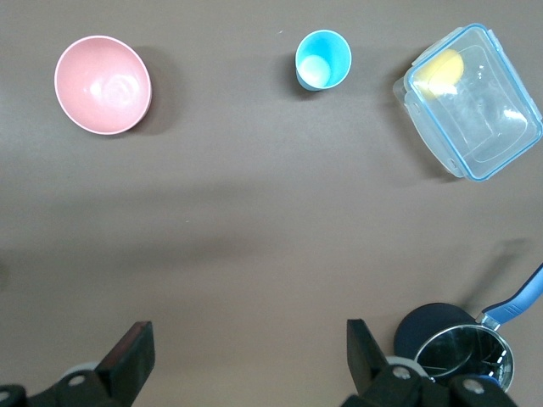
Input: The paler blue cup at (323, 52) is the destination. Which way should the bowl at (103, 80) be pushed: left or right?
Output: Right
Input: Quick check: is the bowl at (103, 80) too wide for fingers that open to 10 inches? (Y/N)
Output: N
